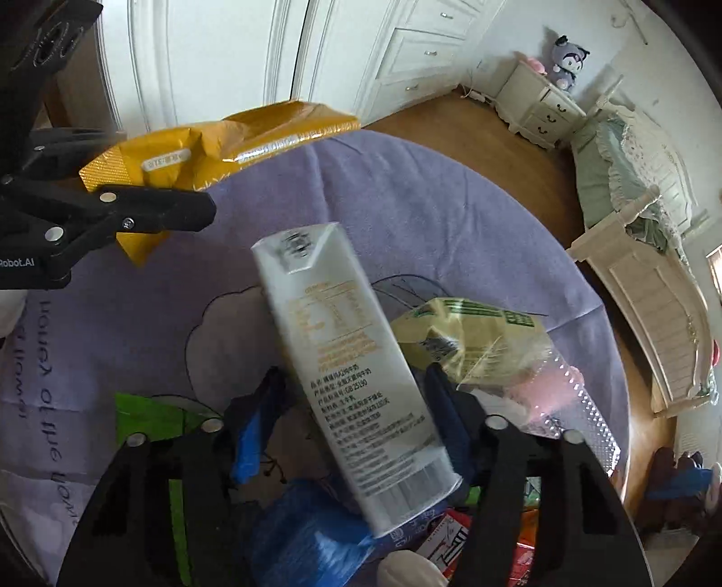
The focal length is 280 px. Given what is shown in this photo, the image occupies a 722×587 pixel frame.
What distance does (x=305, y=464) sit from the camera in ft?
0.361

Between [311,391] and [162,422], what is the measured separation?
2.99 inches

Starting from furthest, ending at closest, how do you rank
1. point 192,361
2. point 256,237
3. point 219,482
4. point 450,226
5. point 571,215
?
point 571,215, point 450,226, point 256,237, point 192,361, point 219,482

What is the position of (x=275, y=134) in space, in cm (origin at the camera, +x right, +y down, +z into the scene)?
(-3.3, -7.1, 9.9)

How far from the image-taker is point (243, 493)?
0.097 meters

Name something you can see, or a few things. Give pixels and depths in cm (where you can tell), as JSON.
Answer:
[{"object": "clear plastic tray", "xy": [564, 398]}, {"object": "blue wrapper", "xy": [311, 537]}, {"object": "green wrapper", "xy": [145, 416], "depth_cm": 9.2}, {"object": "pale green packet", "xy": [468, 335], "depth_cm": 12.8}, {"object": "white milk carton", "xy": [347, 362], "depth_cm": 9.1}, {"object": "red carton", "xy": [455, 542]}]

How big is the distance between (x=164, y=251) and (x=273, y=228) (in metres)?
0.067

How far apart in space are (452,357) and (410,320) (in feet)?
0.087

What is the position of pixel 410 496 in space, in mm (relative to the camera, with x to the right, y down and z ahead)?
(20, 68, 79)

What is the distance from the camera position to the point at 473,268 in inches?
7.01

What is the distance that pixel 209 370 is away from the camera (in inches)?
4.60

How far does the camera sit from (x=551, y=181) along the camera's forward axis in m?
1.464

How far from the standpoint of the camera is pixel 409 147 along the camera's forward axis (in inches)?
7.98

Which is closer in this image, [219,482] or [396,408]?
[219,482]

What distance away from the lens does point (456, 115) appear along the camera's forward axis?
4.759 ft

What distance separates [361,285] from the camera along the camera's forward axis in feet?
0.332

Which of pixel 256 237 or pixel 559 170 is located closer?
pixel 256 237

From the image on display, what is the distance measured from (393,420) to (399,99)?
1.496 metres
